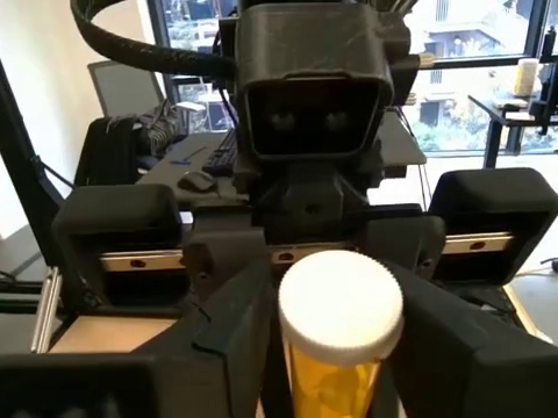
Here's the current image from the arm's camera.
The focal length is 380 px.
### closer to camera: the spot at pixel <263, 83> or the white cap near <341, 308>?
the white cap near <341, 308>

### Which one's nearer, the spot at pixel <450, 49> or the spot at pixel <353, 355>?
the spot at pixel <353, 355>

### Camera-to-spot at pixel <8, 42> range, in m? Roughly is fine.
~2.5 m

